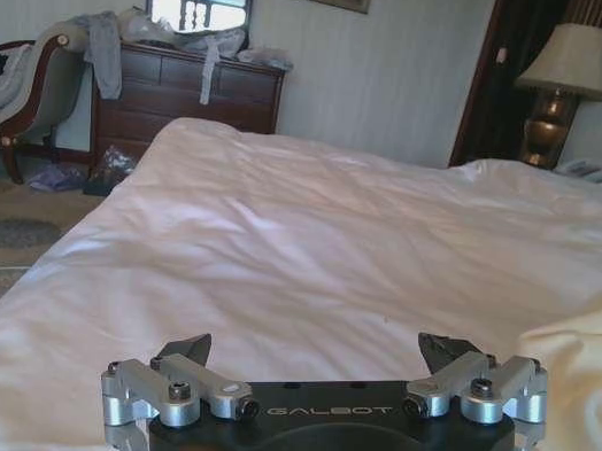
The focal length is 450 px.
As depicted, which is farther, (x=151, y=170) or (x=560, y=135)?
(x=560, y=135)

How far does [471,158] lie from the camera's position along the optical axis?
3.666 metres

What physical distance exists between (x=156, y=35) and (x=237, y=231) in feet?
8.631

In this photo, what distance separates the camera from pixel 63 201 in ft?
8.064

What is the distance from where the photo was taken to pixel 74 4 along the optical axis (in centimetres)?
298.8

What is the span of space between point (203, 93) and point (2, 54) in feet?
3.898

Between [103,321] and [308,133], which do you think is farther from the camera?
[308,133]

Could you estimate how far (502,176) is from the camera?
157.3cm

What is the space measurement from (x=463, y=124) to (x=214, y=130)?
280.9 cm

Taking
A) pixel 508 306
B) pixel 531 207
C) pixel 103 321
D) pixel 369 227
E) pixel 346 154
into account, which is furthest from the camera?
pixel 346 154

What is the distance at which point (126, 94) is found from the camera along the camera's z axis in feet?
9.154

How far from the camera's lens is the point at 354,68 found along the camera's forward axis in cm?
346.9

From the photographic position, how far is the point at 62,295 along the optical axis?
34.6cm

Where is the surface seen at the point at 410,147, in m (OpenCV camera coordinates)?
(0.897, -0.639, 3.747)

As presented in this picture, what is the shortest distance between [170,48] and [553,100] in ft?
7.251

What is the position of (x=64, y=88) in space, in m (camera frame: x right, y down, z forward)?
(-1.456, -0.843, 2.769)

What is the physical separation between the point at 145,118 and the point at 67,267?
265.4cm

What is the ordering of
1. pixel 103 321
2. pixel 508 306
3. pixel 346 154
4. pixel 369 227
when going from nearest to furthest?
pixel 103 321 → pixel 508 306 → pixel 369 227 → pixel 346 154

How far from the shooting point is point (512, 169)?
1.553m

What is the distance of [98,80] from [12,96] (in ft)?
1.533

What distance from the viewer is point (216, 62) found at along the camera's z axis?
280.0cm

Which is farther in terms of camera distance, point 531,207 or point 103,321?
point 531,207

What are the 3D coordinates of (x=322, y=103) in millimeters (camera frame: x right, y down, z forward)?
(162, -934, 3509)
